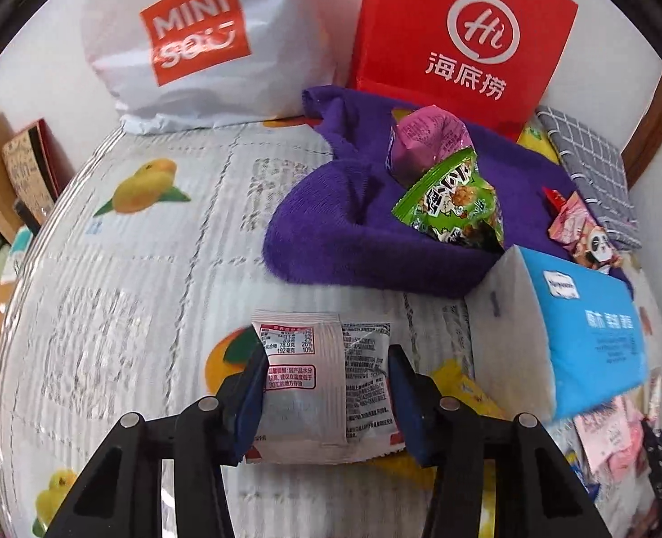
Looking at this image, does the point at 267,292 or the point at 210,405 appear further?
the point at 267,292

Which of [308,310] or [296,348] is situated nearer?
[296,348]

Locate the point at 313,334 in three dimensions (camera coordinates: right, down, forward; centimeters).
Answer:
(-0.7, 2.6, 10.9)

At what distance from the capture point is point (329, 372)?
0.325ft

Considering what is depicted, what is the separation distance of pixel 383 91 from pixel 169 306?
0.908 ft

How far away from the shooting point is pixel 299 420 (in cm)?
8.9

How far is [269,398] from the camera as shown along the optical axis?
0.091 m

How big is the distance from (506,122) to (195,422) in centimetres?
38.7

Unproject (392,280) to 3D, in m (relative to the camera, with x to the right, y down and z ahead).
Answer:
(0.034, 0.006, 0.148)

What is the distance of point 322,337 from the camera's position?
0.108m

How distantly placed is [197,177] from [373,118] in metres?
0.178

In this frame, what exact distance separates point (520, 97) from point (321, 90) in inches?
9.20

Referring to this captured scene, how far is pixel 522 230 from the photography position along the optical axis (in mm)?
209

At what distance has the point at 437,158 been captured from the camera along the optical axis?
6.70 inches

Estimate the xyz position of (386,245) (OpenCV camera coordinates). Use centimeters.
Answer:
(2.7, -1.1, 13.0)

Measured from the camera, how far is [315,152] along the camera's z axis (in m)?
0.219

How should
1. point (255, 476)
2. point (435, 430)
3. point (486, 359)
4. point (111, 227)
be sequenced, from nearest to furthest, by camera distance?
1. point (435, 430)
2. point (255, 476)
3. point (486, 359)
4. point (111, 227)

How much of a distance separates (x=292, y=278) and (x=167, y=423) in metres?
0.096

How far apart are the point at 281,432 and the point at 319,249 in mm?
84

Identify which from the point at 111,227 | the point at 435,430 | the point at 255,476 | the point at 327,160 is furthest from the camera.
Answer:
the point at 327,160

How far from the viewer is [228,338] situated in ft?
0.410

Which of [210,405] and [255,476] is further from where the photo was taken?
[255,476]

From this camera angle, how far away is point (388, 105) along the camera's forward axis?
0.248m
